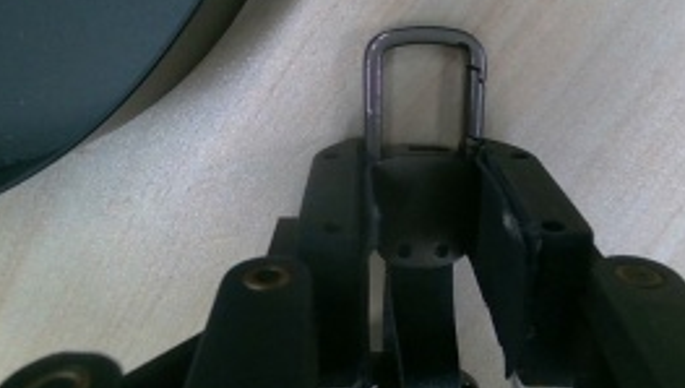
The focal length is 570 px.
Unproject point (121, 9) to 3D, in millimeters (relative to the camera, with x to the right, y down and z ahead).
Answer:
(-39, -33, 100)

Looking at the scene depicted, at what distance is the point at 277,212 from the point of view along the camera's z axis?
0.113 metres

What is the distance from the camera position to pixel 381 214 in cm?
8.9

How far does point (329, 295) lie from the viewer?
0.072 meters

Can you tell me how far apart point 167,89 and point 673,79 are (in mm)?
93

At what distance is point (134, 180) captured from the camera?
11.2 centimetres

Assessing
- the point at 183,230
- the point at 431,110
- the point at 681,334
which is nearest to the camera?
the point at 681,334

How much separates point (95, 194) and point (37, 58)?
2.7cm

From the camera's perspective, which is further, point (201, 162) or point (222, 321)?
point (201, 162)

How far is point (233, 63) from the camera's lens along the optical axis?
0.338ft

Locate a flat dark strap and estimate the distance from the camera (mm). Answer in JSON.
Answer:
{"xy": [420, 339], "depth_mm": 90}

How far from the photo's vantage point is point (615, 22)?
0.098 metres

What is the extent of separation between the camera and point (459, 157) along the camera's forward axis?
8.7 cm

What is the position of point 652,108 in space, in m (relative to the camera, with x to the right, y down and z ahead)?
(0.059, -0.016, 0.103)

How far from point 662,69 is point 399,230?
5.9cm

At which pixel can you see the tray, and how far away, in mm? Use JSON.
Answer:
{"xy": [207, 6], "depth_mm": 76}

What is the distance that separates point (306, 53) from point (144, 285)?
0.192 feet

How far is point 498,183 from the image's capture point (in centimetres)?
8.0

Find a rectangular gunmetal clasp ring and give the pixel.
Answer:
[423, 84]

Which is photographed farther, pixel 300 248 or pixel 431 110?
pixel 431 110
